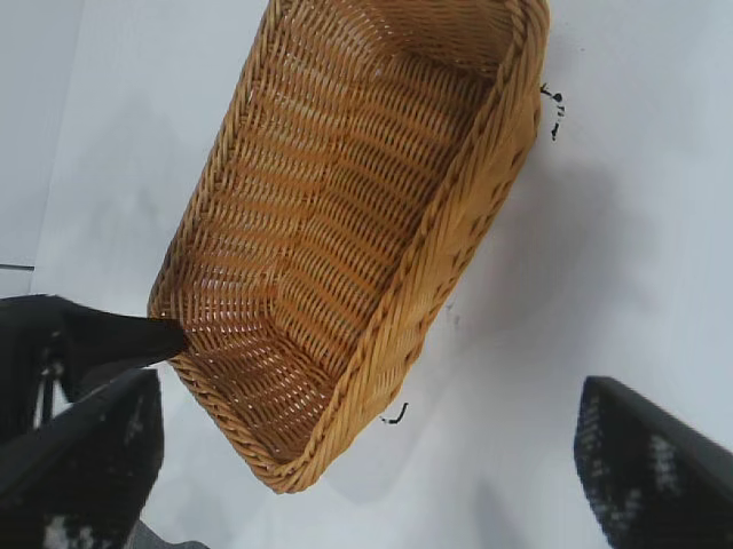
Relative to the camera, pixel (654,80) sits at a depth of 298 mm.
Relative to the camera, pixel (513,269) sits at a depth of 336 mm.
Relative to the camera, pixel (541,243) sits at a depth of 328 mm.
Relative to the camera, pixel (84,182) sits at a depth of 646 mm.
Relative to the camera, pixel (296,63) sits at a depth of 378 mm.
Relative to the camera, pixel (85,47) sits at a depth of 667 mm.
